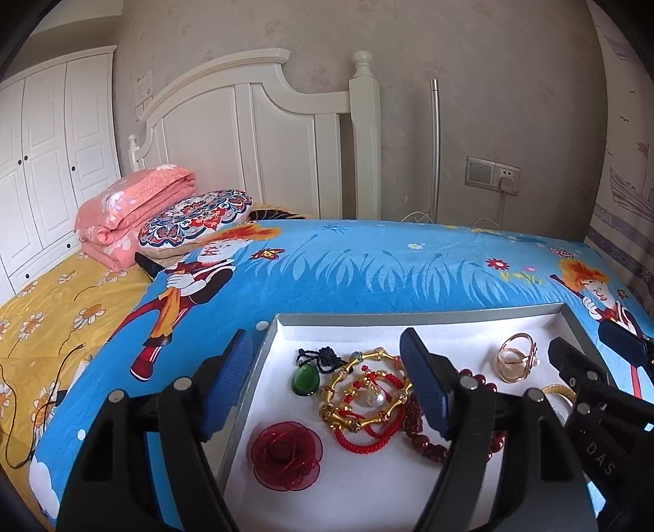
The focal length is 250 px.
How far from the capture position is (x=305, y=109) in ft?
2.221

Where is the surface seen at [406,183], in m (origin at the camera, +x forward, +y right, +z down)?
(0.723, 0.249, -0.268)

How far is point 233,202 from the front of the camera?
2.160ft

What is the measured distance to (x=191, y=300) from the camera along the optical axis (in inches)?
10.77

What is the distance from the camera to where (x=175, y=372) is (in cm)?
18.6

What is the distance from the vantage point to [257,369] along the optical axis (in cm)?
15.9

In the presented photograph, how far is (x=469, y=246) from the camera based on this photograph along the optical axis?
345mm

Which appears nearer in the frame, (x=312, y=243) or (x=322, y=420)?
(x=322, y=420)

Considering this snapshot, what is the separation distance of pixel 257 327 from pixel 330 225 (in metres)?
0.231

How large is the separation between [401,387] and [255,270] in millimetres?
229

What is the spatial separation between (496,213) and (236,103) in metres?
0.976

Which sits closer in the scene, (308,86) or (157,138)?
(308,86)

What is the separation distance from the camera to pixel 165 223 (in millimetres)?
583

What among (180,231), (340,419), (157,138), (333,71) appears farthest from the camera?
(157,138)

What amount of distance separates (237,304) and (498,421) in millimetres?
259

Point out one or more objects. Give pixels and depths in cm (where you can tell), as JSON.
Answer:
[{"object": "gold bamboo bangle", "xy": [368, 395]}, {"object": "green pendant", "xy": [305, 379], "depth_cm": 17.3}]

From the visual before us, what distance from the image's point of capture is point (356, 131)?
64.0cm

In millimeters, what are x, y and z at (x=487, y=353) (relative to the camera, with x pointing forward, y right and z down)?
(176, 138, 72)
